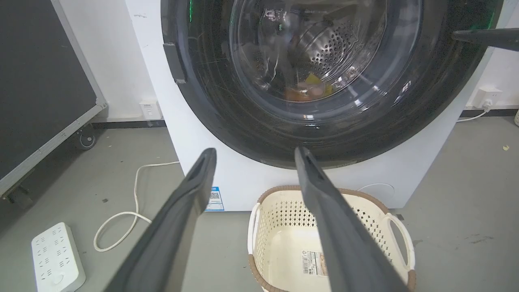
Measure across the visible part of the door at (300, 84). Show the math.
Real size ≈ 47.8 cm
Edge pixels: (177, 84), (465, 84)
Apparent size = 465 − 177 = 288 px
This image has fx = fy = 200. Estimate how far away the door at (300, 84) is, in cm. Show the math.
Distance = focal length × real size / apparent size = 200 × 47.8 / 288 = 33.2 cm
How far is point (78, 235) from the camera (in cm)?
59.9
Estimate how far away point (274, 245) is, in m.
0.538
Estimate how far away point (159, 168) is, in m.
0.824
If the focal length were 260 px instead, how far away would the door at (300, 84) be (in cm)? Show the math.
Distance = focal length × real size / apparent size = 260 × 47.8 / 288 = 43.2 cm
